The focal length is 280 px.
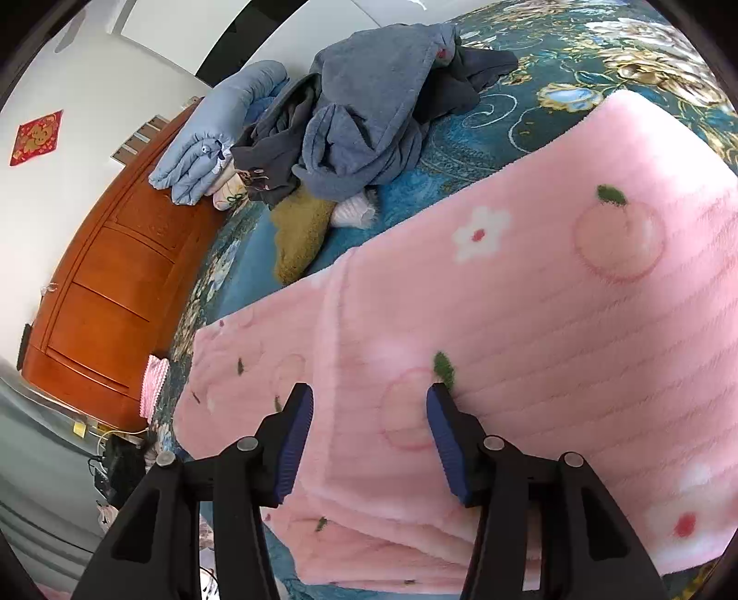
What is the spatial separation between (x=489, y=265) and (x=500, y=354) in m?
0.040

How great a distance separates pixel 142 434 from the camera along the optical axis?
68.8 centimetres

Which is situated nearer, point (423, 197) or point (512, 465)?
point (512, 465)

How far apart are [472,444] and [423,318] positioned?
7.0cm

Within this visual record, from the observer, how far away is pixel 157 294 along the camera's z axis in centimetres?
86.1

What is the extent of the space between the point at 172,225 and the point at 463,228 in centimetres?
122.5

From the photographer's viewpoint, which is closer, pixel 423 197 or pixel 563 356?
pixel 563 356

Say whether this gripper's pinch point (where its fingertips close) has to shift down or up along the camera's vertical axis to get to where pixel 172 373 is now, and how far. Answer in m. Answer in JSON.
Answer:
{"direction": "down", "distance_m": 0.131}

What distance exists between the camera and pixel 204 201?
3.457 ft

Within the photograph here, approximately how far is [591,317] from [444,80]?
1.063ft

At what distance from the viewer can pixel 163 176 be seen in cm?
80.5

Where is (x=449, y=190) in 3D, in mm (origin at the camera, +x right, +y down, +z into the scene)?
(72, -113, 226)

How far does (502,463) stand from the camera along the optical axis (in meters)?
0.066

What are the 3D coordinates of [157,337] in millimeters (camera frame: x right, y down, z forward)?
(-783, 73, 838)

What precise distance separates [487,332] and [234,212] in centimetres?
115.6

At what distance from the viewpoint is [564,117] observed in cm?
16.2

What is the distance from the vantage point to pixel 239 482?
6.1 cm

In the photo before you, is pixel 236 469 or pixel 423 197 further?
pixel 423 197

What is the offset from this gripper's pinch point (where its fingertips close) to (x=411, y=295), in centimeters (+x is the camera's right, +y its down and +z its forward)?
(2.1, -4.8, 1.4)

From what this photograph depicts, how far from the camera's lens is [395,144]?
23.7 centimetres

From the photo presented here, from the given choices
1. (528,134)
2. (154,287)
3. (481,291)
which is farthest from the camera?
(154,287)

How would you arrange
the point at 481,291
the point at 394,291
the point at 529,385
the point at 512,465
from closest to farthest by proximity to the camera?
the point at 512,465 < the point at 529,385 < the point at 481,291 < the point at 394,291

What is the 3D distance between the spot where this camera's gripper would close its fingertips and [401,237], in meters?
0.092

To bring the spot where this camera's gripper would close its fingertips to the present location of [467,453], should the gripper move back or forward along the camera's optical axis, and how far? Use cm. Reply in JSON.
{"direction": "back", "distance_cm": 5.6}

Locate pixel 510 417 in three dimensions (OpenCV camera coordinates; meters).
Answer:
(0.053, 0.037, 0.091)

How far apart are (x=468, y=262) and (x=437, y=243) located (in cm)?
2.3

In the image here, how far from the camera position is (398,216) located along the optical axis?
0.260 metres
